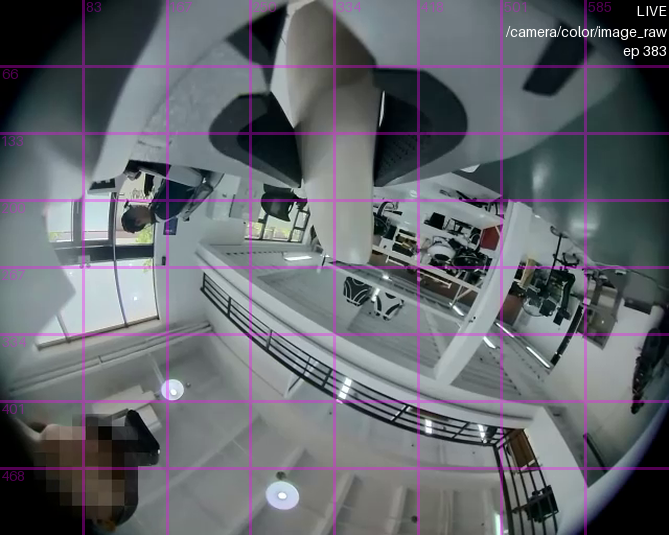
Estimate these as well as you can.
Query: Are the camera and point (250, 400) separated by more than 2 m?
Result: yes
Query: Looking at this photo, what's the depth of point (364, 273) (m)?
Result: 2.27 m
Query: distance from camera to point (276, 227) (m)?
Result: 5.31 m
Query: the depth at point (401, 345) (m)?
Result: 2.56 m
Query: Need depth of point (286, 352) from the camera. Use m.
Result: 2.66 m
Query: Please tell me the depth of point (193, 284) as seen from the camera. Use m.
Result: 3.20 m
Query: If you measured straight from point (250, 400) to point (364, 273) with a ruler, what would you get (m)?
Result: 4.44 m
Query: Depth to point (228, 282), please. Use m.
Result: 2.62 m
